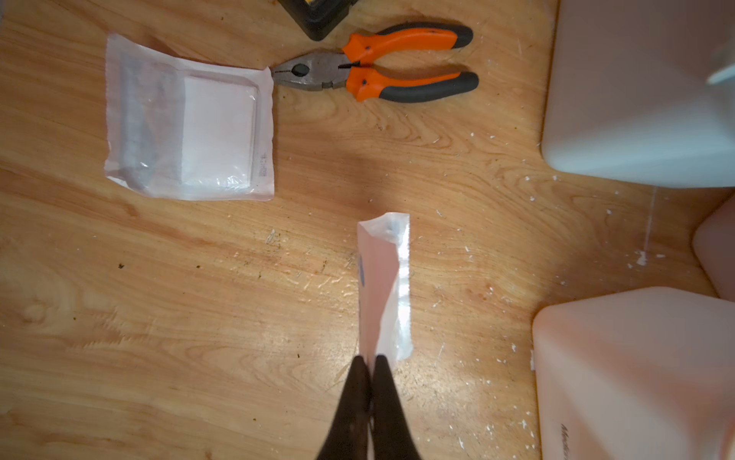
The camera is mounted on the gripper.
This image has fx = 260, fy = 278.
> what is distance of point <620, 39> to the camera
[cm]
16.6 centimeters.
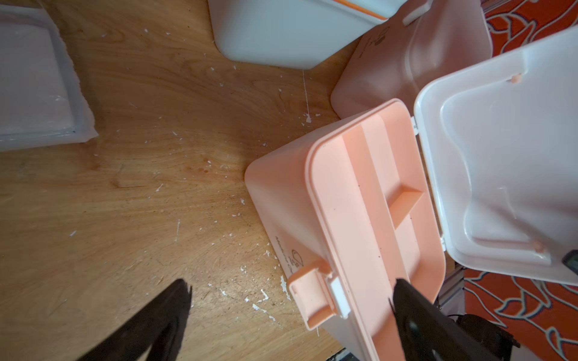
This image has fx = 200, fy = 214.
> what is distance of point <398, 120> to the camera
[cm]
23.4 centimeters.
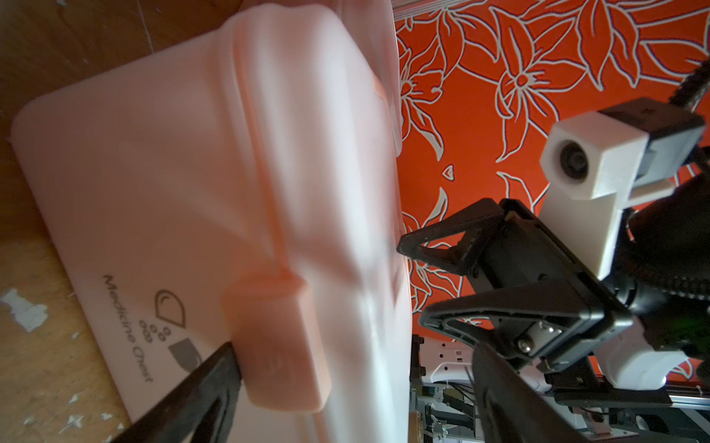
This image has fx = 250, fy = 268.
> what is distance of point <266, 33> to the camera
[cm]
6.6 centimeters.
